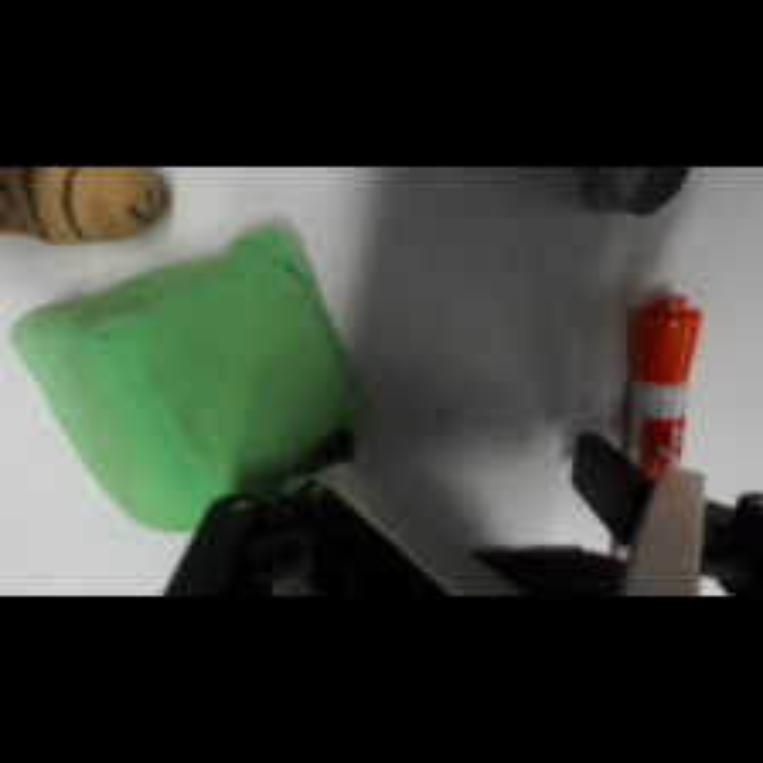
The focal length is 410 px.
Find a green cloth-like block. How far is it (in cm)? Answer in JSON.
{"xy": [185, 386], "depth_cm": 11.7}
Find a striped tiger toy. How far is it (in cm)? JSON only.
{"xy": [52, 206], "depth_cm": 12.1}
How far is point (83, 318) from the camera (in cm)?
10.8
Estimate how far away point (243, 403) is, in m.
0.127
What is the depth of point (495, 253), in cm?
14.2
